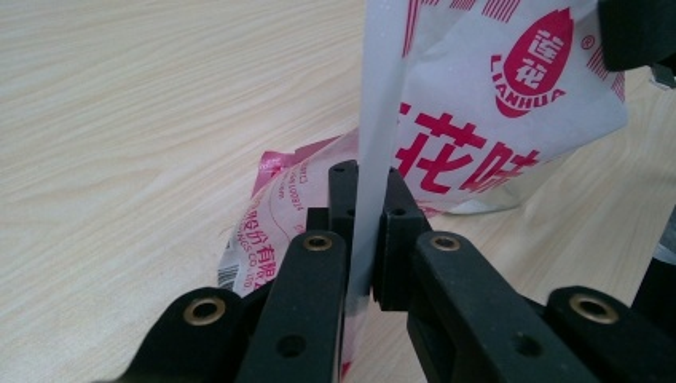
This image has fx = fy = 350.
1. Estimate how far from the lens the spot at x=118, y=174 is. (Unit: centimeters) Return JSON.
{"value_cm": 19.9}
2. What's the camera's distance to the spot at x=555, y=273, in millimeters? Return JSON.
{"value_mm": 204}
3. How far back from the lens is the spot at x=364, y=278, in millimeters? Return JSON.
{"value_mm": 85}
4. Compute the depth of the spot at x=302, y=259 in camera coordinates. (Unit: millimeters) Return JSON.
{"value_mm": 69}
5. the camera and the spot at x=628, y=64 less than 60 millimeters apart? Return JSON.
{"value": false}
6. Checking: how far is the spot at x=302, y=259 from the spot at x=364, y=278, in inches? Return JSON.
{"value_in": 0.9}
